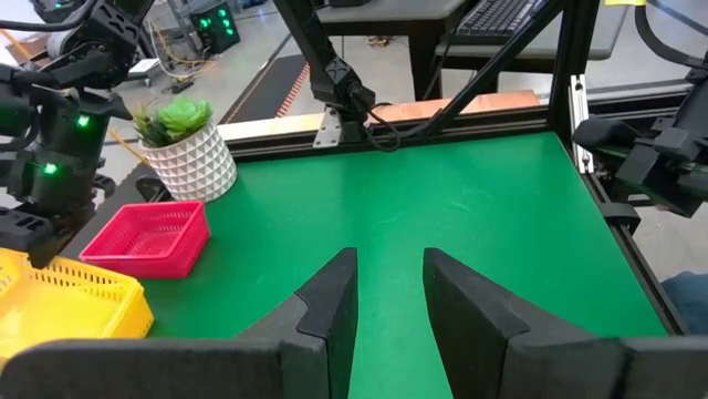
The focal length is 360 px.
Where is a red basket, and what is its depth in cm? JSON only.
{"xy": [148, 244], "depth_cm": 58.2}
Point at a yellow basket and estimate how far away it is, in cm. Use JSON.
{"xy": [72, 299], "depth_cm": 46.4}
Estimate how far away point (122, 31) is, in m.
0.359
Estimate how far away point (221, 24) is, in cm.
422.9
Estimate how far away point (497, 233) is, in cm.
47.5
